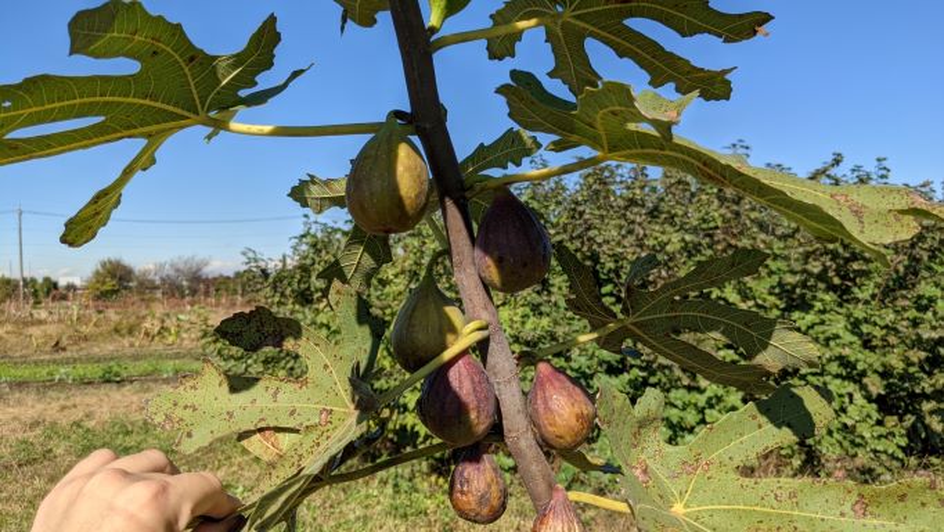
Does the gap between the lens and the fig fruit at pixel (388, 182) exceed 10 inches? Yes.
Tell me the distance from the viewpoint to the leaf with brown spots at pixel (284, 401). Round it. About 25 inches.
Ranking the lobed green leaf at pixel (714, 168) and the point at (148, 86) by distance from the camera, which comes out farther? The point at (148, 86).
From where this photo was taken, how far away is the point at (201, 426)? Round it. About 25 inches.
How far is the point at (211, 76) from me, looking through this camera? Round it. About 23 inches.
the camera and the point at (703, 452) less than 50 inches apart? Yes.
what is distance between the fig fruit at pixel (388, 182) and the point at (148, 86)
Round it. About 6 inches.
